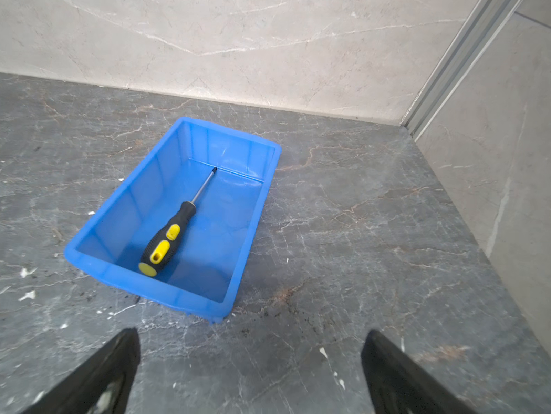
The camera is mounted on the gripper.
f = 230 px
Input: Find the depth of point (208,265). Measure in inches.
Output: About 9.2 inches from the camera.
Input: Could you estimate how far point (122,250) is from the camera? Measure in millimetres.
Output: The camera is 221 millimetres from point (122,250).
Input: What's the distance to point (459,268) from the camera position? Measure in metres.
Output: Roughly 0.300 metres from the viewpoint.
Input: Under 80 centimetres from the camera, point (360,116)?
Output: Yes.
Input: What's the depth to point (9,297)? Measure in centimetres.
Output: That's 18.3 centimetres.
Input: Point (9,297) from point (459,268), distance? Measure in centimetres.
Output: Just about 46.8 centimetres.
